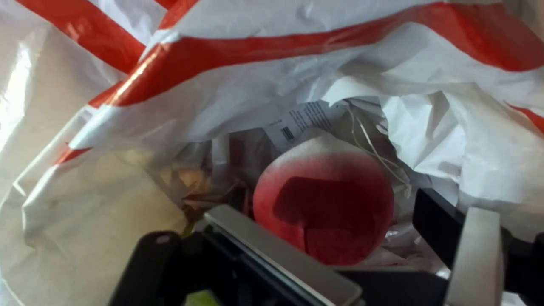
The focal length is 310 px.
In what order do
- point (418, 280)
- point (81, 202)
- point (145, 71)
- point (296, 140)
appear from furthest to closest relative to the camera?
point (296, 140) → point (81, 202) → point (145, 71) → point (418, 280)

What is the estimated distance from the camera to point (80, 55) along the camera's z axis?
0.153m

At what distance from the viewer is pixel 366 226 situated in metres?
0.154

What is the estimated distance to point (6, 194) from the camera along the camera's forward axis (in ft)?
0.500

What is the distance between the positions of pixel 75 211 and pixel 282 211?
0.360 ft

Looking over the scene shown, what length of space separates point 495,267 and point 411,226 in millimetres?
142

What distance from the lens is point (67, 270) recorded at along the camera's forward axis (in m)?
0.164

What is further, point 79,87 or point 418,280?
point 79,87

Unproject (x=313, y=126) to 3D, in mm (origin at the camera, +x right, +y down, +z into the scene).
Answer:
(25, -18, 194)

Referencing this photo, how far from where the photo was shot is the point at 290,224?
0.512 ft

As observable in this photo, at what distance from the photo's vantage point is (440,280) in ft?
0.300

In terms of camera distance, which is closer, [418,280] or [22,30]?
[418,280]

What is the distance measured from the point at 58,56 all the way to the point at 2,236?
0.293 ft

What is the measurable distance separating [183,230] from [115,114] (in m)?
0.106

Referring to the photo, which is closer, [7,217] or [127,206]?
[7,217]

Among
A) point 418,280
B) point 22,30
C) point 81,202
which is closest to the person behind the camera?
point 418,280

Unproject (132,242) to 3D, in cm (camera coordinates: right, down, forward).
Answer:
(-8.3, 5.1, 18.2)

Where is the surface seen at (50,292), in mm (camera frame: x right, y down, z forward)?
(-113, 70, 159)

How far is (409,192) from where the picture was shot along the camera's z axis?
0.212 metres

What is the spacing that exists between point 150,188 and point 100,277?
0.055 m

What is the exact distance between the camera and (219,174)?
20.7 cm

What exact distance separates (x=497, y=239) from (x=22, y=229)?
200mm

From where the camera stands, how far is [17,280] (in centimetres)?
15.0
